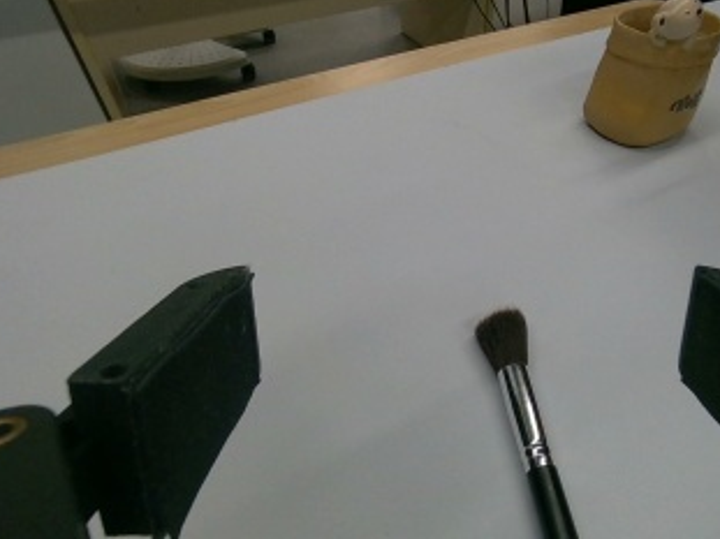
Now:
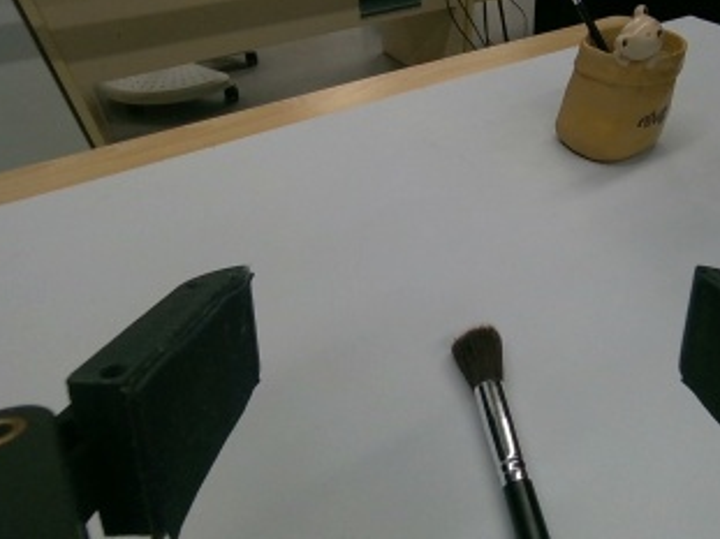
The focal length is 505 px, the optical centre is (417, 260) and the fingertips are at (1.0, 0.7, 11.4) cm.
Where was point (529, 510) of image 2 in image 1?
[553, 497]
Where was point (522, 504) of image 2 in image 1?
[546, 491]
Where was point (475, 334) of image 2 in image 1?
[500, 316]
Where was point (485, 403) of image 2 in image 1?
[508, 387]
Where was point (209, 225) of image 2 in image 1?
[226, 202]
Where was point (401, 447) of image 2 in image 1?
[422, 429]
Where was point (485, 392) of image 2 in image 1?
[509, 375]
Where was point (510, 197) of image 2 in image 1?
[535, 180]
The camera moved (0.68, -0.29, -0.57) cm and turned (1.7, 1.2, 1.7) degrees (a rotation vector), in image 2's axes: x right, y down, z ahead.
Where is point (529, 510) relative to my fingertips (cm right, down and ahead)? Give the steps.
In image 1: (553, 497)
Lens distortion: small
Without the rotation = (553, 497) rotated by (-1.7, -1.2, -1.7) degrees = (551, 510)
Parallax in x = 551 − 529 = 22 px
Pixels from centre = 551 − 417 = 134 px
Depth = (focal length × move right − pixels from centre × move ahead) ÷ parallax = (505 × 0.68 − 134 × (-0.57)) ÷ 22 = (343.4 − (-76.38)) ÷ 22 = 419.78 ÷ 22 = 19.1 cm
Right of the camera = (x − centre x) × depth ÷ focal length = (529 − 417) × 19.1 ÷ 505 = 4.2 cm
Down from the camera = (y − centre y) × depth ÷ focal length = (510 − 260) × 19.1 ÷ 505 = 9.5 cm
From the fingertips = (right, down, depth) − fingertips = (4.2, 9.5, 19.1) − (1.0, 0.7, 11.4) = (3.2, 8.8, 7.7) cm
Would the fingertips close on that exact spot? no
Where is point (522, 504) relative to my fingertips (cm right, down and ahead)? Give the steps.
In image 1: (546, 491)
Lens distortion: small
Without the rotation = (546, 491) rotated by (-1.7, -1.2, -1.7) degrees = (544, 504)
Parallax in x = 544 − 522 = 22 px
Pixels from centre = 544 − 417 = 127 px
Depth = (focal length × move right − pixels from centre × move ahead) ÷ parallax = (505 × 0.68 − 127 × (-0.57)) ÷ 22 = (343.4 − (-72.39)) ÷ 22 = 415.79 ÷ 22 = 18.9 cm
Right of the camera = (x − centre x) × depth ÷ focal length = (522 − 417) × 18.9 ÷ 505 = 3.9 cm
Down from the camera = (y − centre y) × depth ÷ focal length = (504 − 260) × 18.9 ÷ 505 = 9.1 cm
From the fingertips = (right, down, depth) − fingertips = (3.9, 9.1, 18.9) − (1.0, 0.7, 11.4) = (2.9, 8.4, 7.5) cm
Would the fingertips close on that exact spot? no
